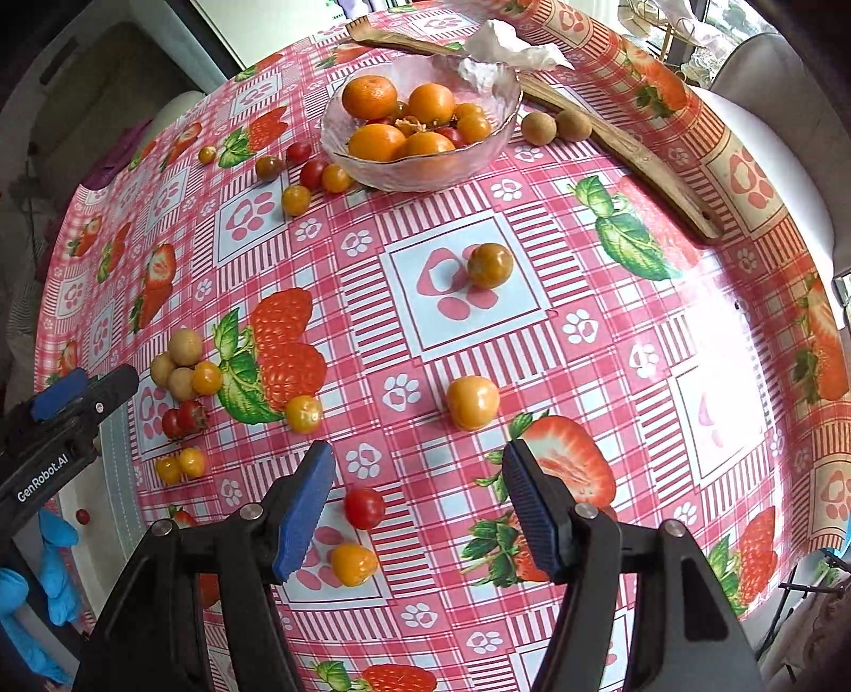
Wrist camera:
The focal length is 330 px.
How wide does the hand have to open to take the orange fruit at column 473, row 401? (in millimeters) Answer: 23 mm
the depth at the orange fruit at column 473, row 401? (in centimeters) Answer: 13.9 cm
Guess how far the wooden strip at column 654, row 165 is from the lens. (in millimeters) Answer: 150 mm
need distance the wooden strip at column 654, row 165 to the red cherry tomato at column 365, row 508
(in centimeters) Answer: 27.6 cm
